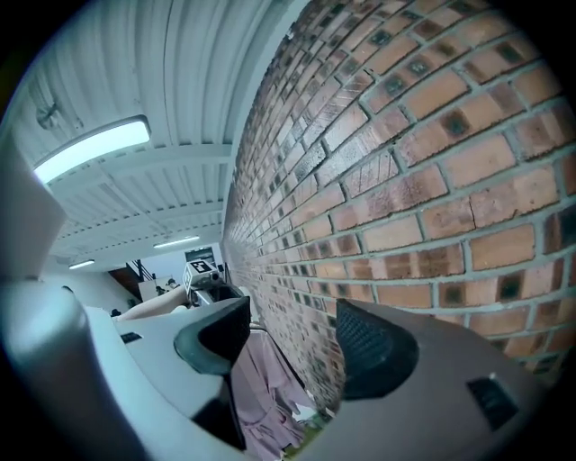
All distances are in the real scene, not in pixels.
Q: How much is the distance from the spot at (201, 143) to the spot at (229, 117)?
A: 44.0 cm
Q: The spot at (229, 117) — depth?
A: 98.8 cm
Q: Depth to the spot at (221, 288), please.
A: 35.1 cm
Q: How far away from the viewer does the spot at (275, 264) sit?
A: 69.4 cm
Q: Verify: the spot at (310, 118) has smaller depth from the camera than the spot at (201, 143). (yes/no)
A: yes
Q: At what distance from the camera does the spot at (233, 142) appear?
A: 103.7 cm
